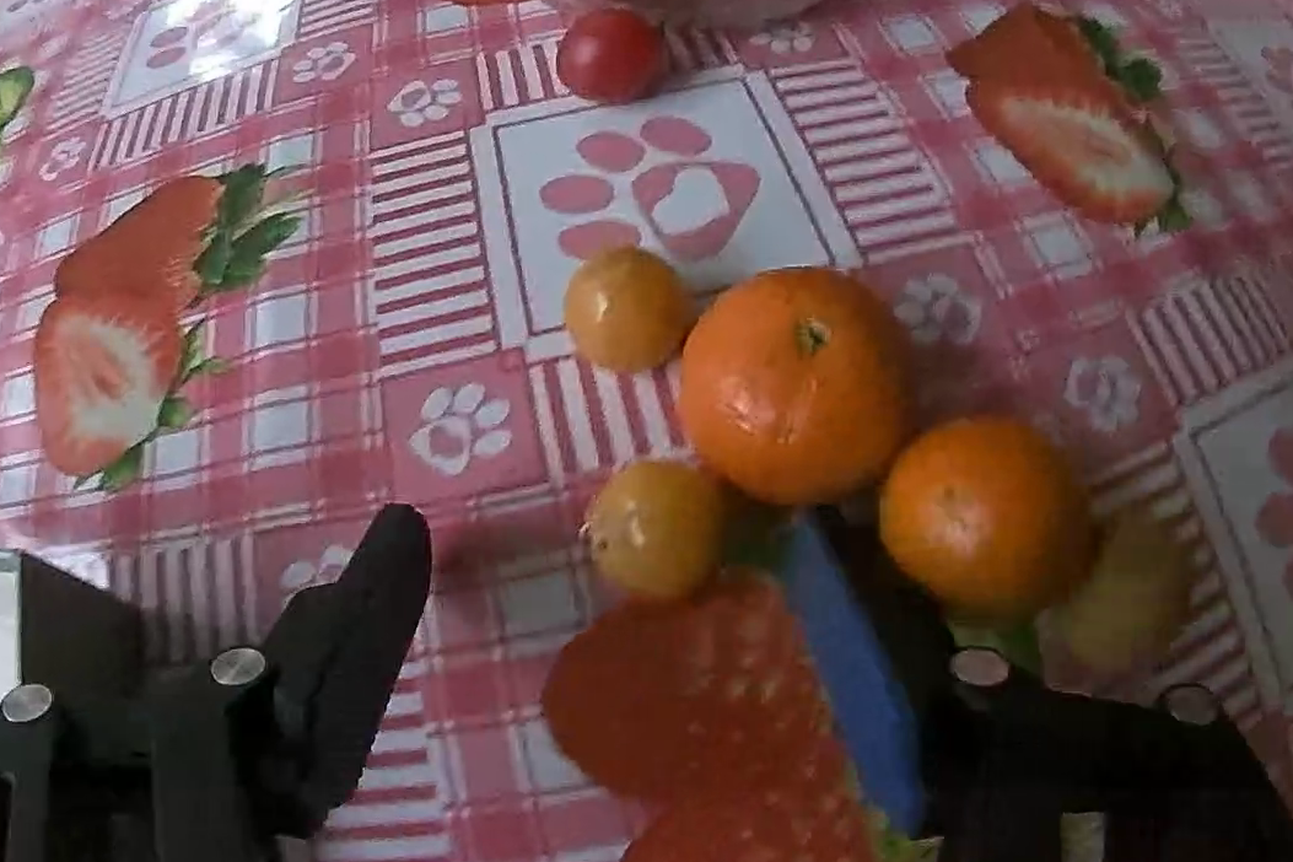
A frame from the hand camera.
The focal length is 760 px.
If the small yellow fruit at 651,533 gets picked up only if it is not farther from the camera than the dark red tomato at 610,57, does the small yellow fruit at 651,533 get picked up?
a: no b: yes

b

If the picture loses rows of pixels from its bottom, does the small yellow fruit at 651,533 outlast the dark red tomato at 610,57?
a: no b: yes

a

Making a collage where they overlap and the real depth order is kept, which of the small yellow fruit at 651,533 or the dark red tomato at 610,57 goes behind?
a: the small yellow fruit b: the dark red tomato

b

